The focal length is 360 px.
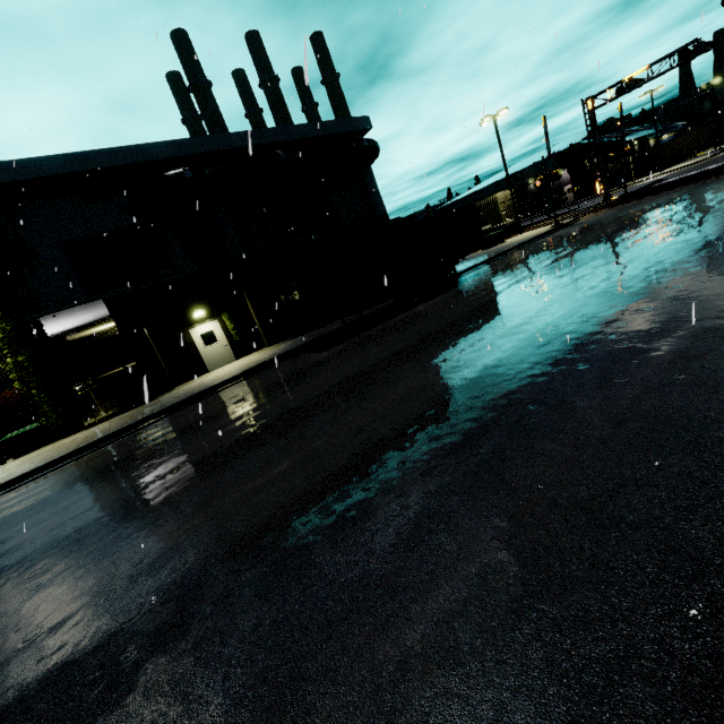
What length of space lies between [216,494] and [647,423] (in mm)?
6042

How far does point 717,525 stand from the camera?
104 inches

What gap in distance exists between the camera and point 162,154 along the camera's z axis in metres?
16.6

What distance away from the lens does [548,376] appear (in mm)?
5750

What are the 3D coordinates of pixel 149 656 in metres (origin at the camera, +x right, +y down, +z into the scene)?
(-1.96, 2.72, 3.34)

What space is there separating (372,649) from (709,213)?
59.4 ft

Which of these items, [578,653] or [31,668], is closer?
[578,653]

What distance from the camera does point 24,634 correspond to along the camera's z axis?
4.31 metres

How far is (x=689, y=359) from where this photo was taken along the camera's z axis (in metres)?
4.79

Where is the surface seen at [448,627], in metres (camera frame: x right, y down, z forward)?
(0.63, 1.93, 2.63)

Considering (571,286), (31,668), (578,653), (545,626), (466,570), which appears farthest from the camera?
(571,286)

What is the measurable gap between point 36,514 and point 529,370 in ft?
36.1

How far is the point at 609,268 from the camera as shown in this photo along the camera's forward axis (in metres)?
10.8

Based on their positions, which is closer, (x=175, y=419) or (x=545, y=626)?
(x=545, y=626)

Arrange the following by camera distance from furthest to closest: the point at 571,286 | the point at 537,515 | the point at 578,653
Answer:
the point at 571,286, the point at 537,515, the point at 578,653

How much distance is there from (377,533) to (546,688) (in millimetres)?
1926

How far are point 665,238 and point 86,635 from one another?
16.8 metres

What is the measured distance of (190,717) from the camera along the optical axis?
2.68 metres

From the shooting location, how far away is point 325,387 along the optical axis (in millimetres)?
9633

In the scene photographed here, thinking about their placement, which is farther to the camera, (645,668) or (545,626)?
(545,626)

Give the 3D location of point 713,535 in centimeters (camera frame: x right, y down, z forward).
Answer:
(250, 124, 258)

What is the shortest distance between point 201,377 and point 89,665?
15863 mm

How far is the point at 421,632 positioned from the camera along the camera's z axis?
2.66 m
